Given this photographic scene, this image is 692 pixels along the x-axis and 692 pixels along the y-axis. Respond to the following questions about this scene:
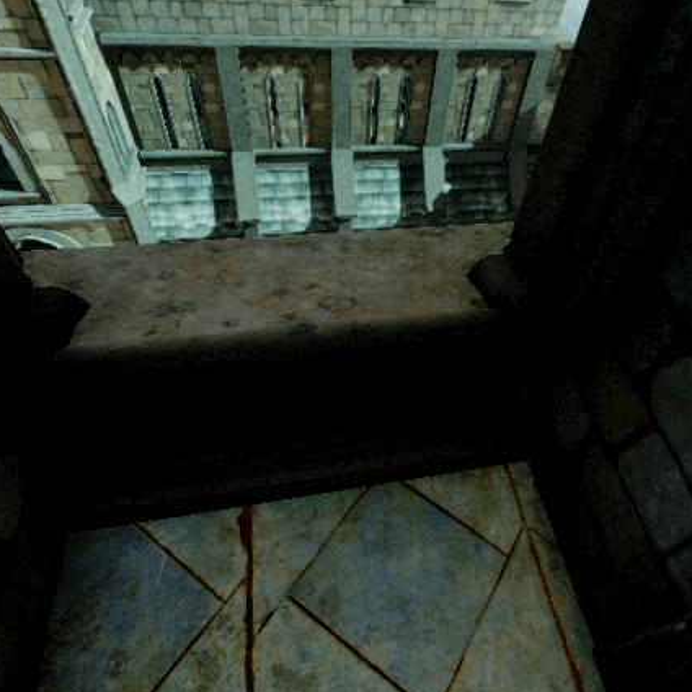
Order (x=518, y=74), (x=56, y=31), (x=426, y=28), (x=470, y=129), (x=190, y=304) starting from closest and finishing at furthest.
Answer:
(x=190, y=304) → (x=56, y=31) → (x=426, y=28) → (x=518, y=74) → (x=470, y=129)

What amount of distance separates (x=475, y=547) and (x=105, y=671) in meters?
1.47

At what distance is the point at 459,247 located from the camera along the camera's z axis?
2.18m

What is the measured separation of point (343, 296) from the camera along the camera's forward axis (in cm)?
196

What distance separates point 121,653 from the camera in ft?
6.98

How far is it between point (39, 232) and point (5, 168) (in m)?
3.01

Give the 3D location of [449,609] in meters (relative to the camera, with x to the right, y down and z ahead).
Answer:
(0.43, 1.06, 2.17)

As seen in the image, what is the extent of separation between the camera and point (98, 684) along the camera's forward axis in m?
2.08

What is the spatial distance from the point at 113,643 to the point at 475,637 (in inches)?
53.8

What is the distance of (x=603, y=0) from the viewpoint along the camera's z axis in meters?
1.13

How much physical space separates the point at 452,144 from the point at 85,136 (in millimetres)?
11215

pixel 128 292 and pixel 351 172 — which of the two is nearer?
pixel 128 292

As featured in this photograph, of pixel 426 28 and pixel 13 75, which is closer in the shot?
pixel 13 75

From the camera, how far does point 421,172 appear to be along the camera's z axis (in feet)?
60.0

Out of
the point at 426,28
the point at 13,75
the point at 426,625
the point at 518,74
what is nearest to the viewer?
the point at 426,625

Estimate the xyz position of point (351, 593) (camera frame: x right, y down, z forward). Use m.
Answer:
(0.04, 0.99, 2.21)

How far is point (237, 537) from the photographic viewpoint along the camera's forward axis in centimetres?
235

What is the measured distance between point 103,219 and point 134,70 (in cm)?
426

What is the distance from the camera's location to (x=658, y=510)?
155 cm

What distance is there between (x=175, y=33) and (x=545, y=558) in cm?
1596

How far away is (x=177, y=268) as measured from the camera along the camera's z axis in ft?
6.87

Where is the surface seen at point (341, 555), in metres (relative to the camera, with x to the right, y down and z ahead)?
(0.00, 0.88, 2.30)

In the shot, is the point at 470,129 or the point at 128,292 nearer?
the point at 128,292
